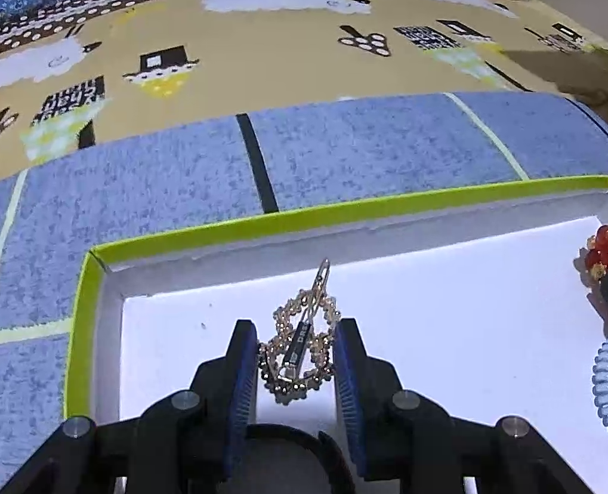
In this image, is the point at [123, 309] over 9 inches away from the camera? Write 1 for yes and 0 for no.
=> 0
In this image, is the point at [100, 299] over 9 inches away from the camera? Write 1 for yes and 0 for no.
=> 0
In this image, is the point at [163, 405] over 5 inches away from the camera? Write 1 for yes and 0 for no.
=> 0
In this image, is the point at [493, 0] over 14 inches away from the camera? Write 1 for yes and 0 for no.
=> 1
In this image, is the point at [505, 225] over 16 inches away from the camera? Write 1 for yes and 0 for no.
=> 0
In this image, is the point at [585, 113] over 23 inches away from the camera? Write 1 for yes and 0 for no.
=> 0
